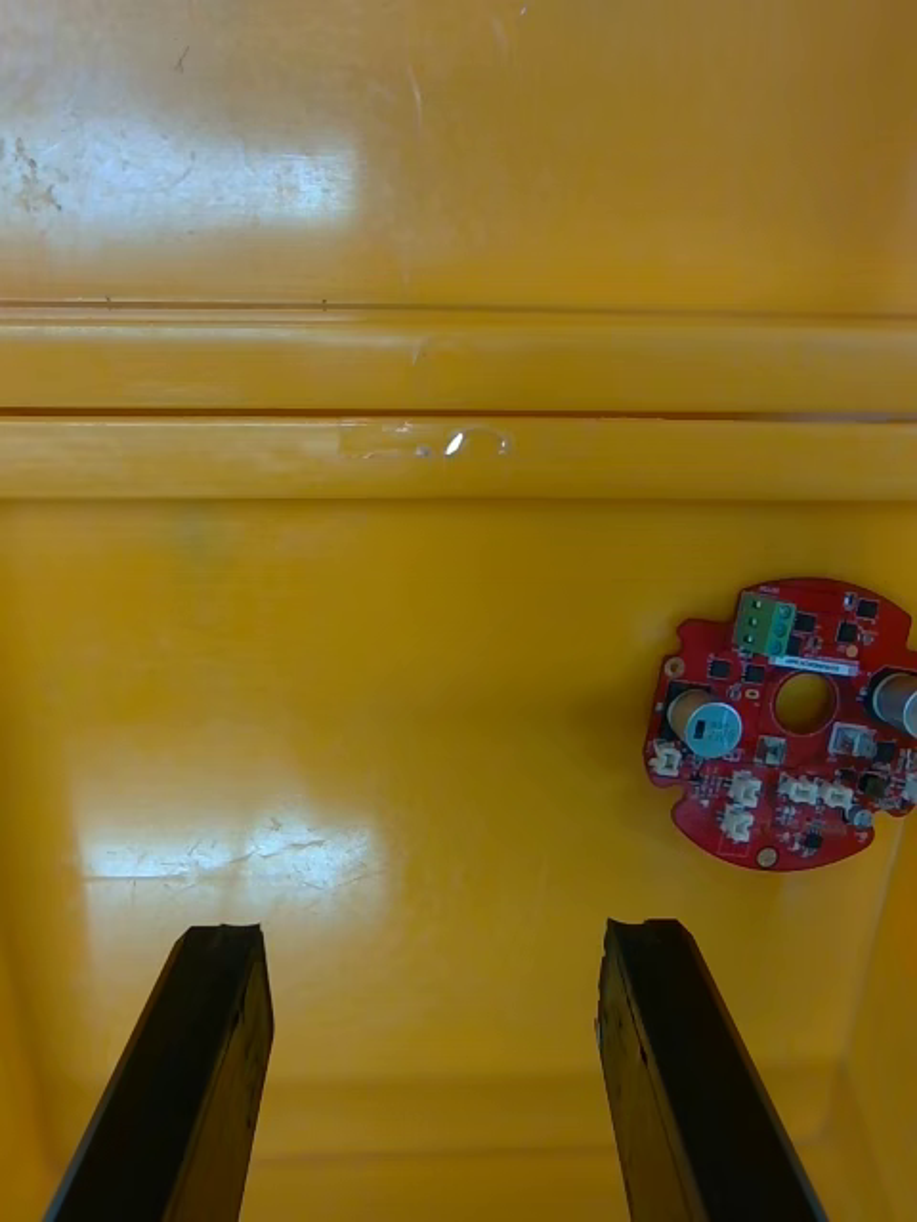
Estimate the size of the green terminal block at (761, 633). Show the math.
True span ≈ 1.7 cm
Edges: (757, 654), (769, 598)
Apparent span = sqrt((769 - 757)^2 + (654 - 598)^2) = 57 px
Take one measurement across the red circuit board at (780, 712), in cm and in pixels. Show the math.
True span ≈ 9.1 cm
Edges: (780, 581), (780, 869)
Apparent span = 869 - 581 = 288 px
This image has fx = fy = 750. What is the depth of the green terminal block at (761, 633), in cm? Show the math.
Depth = focal length * true span / apparent span = 750 * 1.7 / 57 = 22.4 cm
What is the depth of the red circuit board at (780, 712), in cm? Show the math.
Depth = focal length * true span / apparent span = 750 * 9.1 / 288 = 23.7 cm
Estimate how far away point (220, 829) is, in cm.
23.9
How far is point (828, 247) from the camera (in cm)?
19.1
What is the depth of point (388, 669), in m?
0.223
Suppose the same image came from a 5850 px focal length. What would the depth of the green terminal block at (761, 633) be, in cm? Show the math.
Depth = focal length * true span / apparent span = 5850 * 1.7 / 57 = 174.5 cm
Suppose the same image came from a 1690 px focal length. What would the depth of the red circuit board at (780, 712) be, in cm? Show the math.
Depth = focal length * true span / apparent span = 1690 * 9.1 / 288 = 53.4 cm
